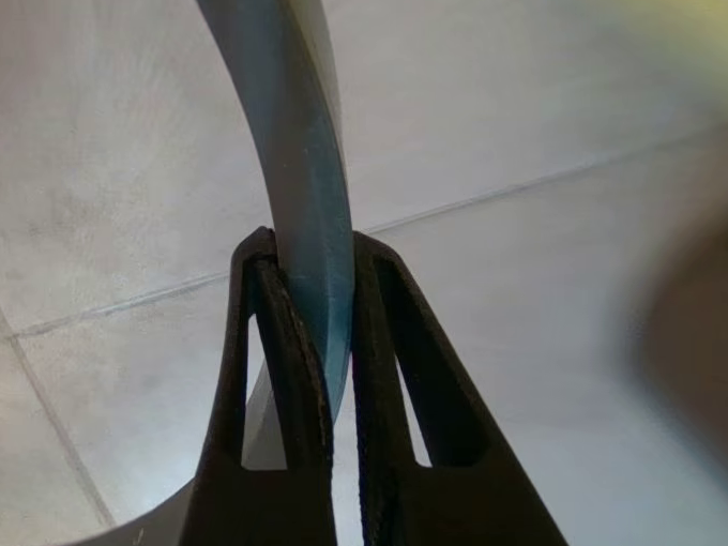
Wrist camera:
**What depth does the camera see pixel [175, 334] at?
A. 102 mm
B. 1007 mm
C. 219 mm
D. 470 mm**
C

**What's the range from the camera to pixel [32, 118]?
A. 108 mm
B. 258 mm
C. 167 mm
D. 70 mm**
C

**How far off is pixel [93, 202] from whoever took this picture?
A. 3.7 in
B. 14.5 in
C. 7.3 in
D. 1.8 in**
C

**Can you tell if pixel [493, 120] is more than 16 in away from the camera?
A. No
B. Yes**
A

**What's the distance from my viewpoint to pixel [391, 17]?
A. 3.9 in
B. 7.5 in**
B

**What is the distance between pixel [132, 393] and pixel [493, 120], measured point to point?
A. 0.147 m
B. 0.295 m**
A

